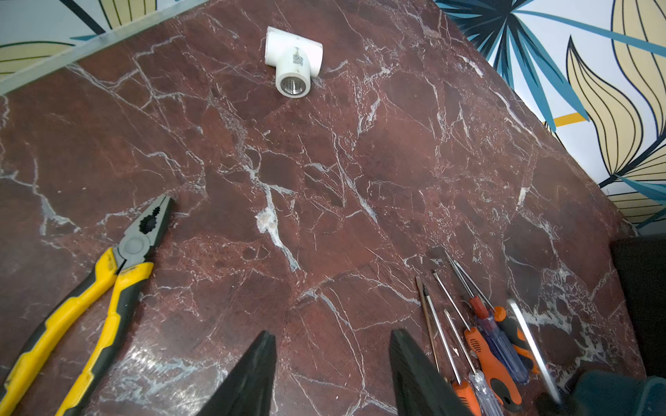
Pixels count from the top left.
Depth-wise, along the approach, the screwdriver at (498, 377) lies in front of the fingers by 8 centimeters.
In gripper coordinates, the vertical delta from the gripper's pointing axis to the screwdriver at (498, 377) is 18 centimeters down.
To line the gripper up with the screwdriver at (498, 377), it needs to move 18 centimeters to the right.
